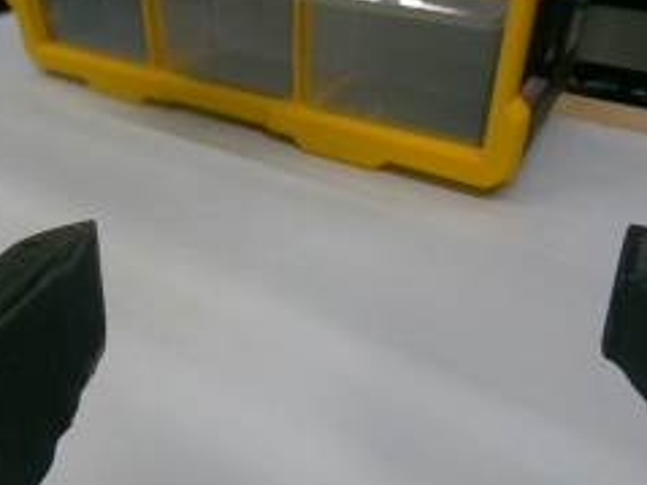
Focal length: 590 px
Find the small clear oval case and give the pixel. Can't see any small clear oval case.
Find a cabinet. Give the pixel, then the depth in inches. x=291, y=6, 13.2 in
